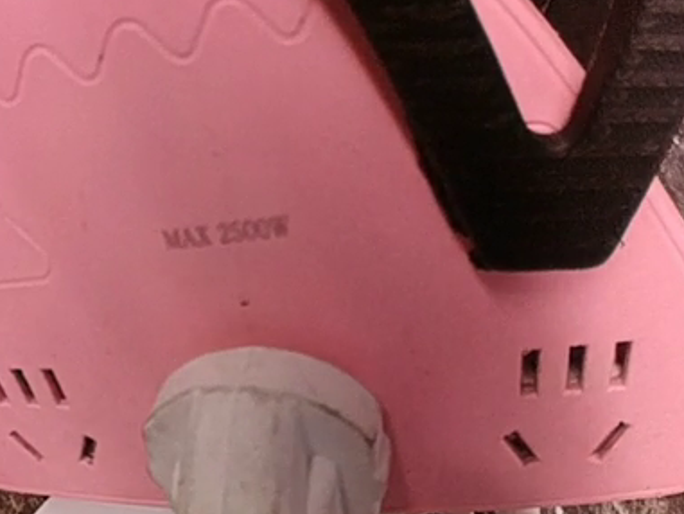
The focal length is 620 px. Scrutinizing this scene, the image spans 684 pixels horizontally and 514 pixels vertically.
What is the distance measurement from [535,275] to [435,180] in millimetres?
17

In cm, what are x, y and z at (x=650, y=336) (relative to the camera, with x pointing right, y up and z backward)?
(4.0, -1.0, -7.3)

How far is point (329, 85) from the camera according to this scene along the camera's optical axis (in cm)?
6.2

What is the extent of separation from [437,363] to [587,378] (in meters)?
0.021

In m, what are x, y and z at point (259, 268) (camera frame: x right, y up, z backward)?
(-0.010, -0.001, -0.073)

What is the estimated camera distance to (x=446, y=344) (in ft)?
0.247

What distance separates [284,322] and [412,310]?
16 millimetres

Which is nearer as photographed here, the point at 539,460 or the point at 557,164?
the point at 557,164

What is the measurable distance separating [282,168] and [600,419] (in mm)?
55

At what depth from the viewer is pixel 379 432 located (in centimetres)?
7.9

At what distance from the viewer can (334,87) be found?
0.062 meters

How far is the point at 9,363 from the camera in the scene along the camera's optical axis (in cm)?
8.5

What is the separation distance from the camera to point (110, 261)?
0.244ft

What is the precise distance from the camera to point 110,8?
59 mm

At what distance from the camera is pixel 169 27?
6.0cm

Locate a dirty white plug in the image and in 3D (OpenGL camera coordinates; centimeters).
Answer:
[261, 491], at (-0.9, -2.6, -6.6)
